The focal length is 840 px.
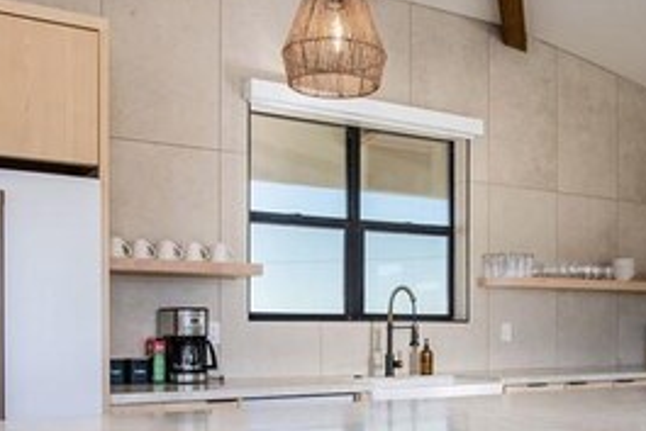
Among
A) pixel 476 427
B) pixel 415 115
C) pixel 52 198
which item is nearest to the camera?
pixel 476 427

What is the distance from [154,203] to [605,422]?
2839mm

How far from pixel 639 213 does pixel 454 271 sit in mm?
1706

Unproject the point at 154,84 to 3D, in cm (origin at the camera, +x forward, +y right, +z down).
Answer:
(437, -82, -63)

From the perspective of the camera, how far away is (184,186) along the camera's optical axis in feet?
14.3

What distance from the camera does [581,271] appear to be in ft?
17.6

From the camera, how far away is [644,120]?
20.1ft

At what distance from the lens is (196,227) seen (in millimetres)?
4364

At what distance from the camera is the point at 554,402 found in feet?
7.99

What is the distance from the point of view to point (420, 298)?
5.16 meters

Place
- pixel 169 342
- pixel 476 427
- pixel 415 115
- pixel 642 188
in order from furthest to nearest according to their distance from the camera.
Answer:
pixel 642 188, pixel 415 115, pixel 169 342, pixel 476 427

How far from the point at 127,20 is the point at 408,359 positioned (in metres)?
2.34

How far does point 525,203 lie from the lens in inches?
216

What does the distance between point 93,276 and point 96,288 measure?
1.9 inches

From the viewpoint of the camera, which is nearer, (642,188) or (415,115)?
(415,115)

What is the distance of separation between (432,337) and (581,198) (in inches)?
62.9

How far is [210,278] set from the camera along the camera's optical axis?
4354 millimetres

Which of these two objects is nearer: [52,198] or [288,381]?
[52,198]

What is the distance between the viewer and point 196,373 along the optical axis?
12.8ft

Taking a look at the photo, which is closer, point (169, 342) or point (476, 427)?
point (476, 427)

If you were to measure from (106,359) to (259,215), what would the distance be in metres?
1.52

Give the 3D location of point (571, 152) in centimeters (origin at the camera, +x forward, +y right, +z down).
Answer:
(574, 171, -43)

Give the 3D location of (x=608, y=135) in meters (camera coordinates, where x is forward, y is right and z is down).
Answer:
(5.93, 2.03, -0.56)
